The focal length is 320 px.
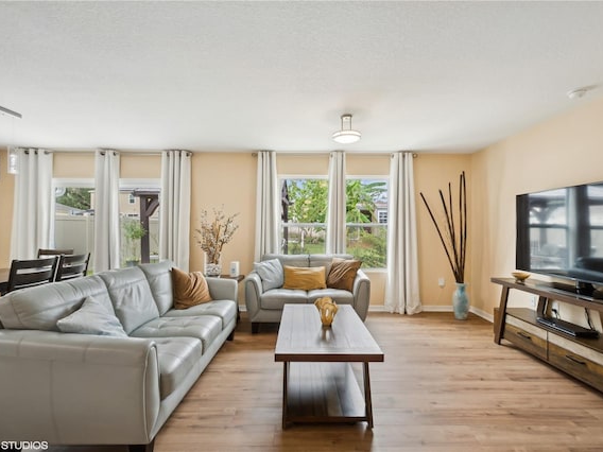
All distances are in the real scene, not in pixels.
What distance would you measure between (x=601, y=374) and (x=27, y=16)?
4.54 metres

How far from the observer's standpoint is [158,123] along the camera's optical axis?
3.70 meters

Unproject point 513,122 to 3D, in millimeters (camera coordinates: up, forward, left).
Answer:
(1156, 3557, -2365)

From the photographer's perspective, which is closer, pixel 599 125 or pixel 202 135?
pixel 599 125

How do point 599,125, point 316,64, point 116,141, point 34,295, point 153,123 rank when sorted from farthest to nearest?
1. point 116,141
2. point 153,123
3. point 599,125
4. point 316,64
5. point 34,295

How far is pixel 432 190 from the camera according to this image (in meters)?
5.04

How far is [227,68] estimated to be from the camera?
2402 millimetres

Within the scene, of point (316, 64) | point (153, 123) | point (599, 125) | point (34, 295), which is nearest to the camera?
point (34, 295)

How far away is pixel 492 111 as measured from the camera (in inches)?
128

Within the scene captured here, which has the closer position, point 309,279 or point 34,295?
point 34,295

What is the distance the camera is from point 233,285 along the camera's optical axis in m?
3.75

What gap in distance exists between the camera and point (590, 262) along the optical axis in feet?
8.82

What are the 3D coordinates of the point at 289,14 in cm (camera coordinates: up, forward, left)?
(119, 180, 7)

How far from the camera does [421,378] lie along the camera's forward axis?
275cm

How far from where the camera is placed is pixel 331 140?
4.31 m

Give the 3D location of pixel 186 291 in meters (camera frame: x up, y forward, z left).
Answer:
(-0.70, 3.41, 1.23)

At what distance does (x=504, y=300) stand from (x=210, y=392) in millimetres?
3155

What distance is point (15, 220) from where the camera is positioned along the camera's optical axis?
15.8ft

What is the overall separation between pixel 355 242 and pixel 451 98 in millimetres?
2744

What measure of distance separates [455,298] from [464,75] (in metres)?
3.20

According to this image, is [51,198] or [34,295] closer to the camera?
[34,295]

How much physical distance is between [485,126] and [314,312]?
9.52 ft

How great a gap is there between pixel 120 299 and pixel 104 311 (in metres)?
0.45
